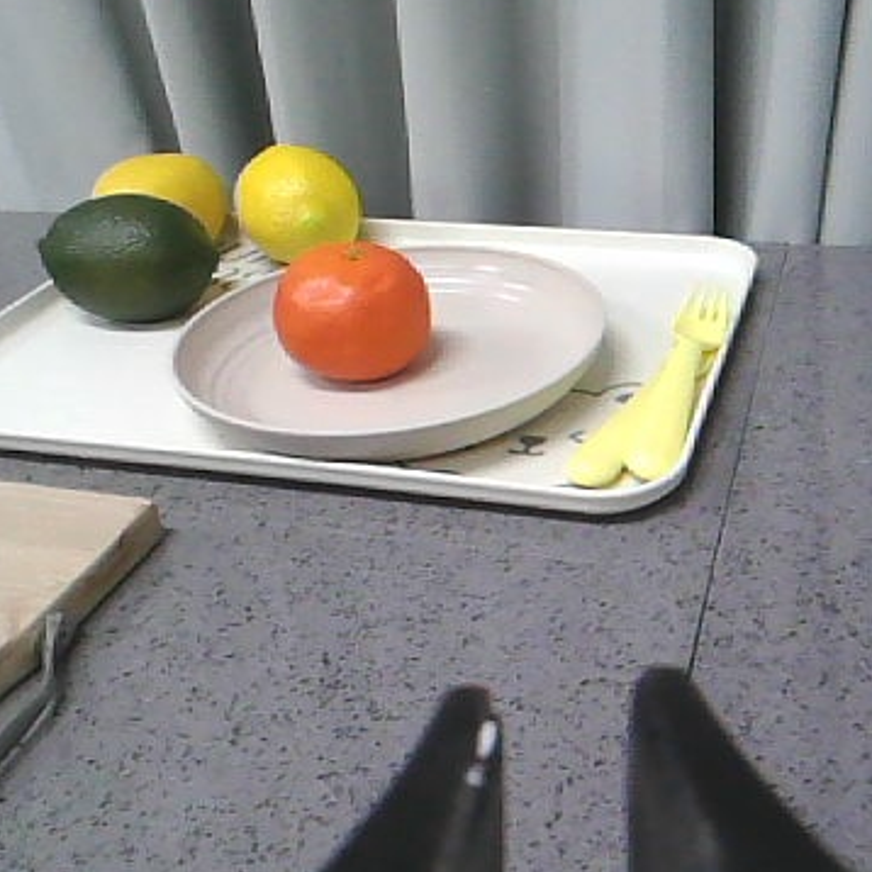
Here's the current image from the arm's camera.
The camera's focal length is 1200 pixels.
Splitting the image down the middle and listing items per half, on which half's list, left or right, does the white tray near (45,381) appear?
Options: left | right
left
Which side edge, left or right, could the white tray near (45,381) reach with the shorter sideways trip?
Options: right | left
left
